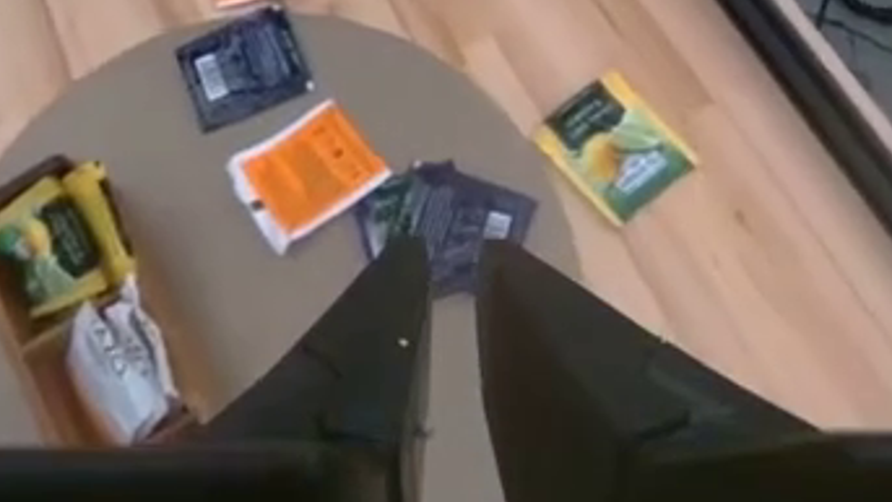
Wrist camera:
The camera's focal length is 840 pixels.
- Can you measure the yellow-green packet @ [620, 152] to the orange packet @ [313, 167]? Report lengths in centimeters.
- 18.0 cm
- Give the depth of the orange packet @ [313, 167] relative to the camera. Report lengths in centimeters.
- 50.3 cm
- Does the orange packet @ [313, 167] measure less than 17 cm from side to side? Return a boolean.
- True
